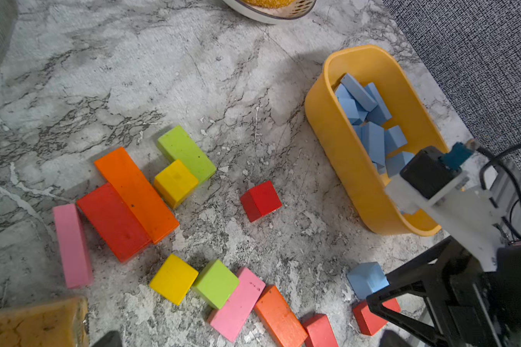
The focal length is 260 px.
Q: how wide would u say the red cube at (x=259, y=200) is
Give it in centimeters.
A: About 3.8 centimeters.
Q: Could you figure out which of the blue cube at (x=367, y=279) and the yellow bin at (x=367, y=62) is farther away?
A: The yellow bin.
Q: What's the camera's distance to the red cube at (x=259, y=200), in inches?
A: About 10.4 inches.
